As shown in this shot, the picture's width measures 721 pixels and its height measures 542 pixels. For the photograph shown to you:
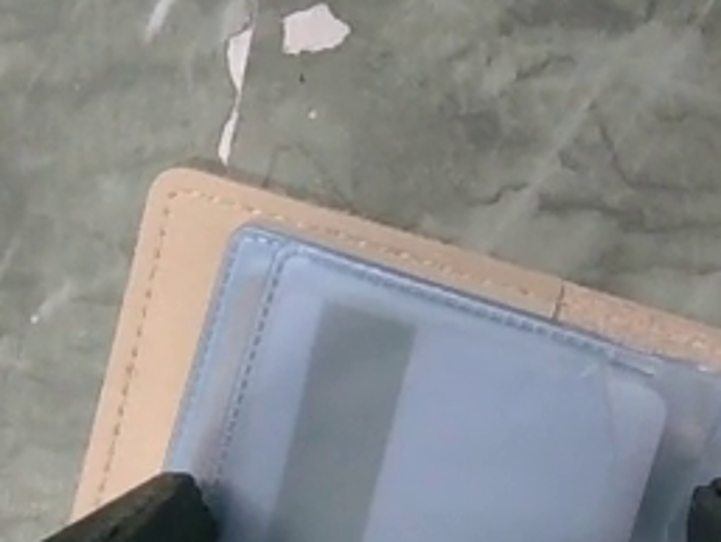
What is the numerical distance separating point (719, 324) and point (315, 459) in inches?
2.36

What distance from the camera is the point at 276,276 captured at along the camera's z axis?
15.7 cm

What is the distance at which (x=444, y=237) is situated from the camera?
0.502ft

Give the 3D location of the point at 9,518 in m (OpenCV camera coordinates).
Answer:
(-0.052, 0.037, 0.169)

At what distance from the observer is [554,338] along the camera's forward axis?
0.151 meters

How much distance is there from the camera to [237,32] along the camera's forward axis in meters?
0.155

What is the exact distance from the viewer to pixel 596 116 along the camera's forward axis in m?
0.148

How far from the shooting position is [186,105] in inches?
6.20

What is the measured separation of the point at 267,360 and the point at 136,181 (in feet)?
0.101

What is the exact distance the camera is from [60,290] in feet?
0.537

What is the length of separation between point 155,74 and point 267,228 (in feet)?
0.085

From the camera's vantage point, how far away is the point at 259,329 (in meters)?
0.158

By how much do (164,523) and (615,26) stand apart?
0.281 feet

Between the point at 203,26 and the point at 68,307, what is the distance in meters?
0.044

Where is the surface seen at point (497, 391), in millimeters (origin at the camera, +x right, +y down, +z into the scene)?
(19, 17, 153)

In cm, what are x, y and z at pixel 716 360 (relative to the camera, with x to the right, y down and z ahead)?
(4.9, 1.2, 14.8)

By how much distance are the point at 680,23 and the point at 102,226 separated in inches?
3.32

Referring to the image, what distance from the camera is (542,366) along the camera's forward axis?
151 millimetres
